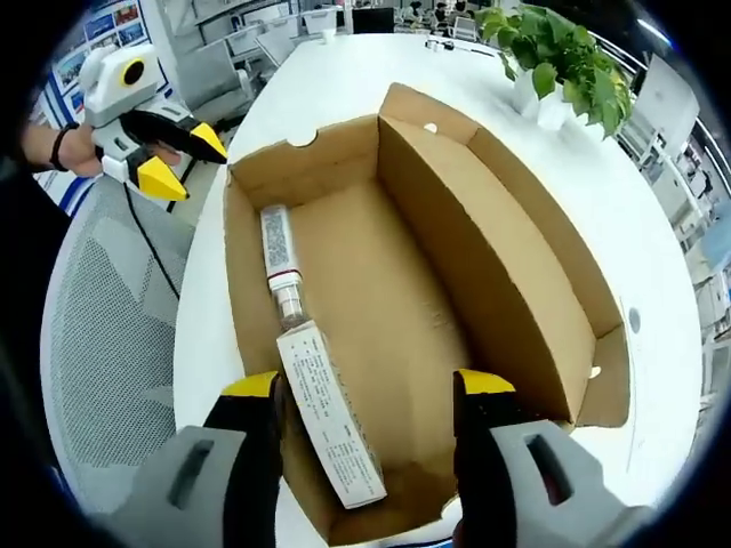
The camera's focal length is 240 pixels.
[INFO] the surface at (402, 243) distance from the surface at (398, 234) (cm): 1
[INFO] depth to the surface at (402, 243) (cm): 23
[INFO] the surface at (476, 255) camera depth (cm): 15
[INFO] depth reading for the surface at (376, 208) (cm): 25
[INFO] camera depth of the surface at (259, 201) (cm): 22
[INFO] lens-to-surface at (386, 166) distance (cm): 23
